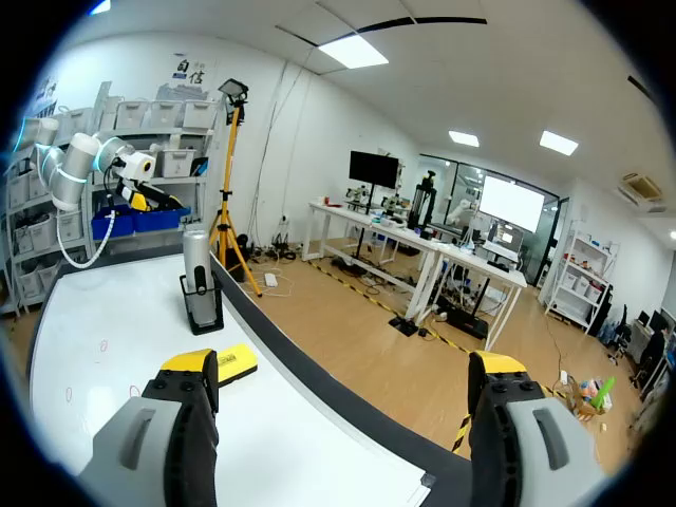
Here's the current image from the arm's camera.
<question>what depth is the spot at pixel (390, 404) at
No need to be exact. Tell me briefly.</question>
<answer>Looks like 108 cm.</answer>
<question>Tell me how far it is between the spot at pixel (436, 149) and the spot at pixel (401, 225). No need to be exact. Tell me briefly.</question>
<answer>Straight line: 440 cm.</answer>
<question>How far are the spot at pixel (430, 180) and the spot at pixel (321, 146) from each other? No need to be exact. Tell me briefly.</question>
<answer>Around 218 cm, point to point.</answer>
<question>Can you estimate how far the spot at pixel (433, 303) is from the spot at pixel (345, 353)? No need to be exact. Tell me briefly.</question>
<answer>Close to 115 cm.</answer>
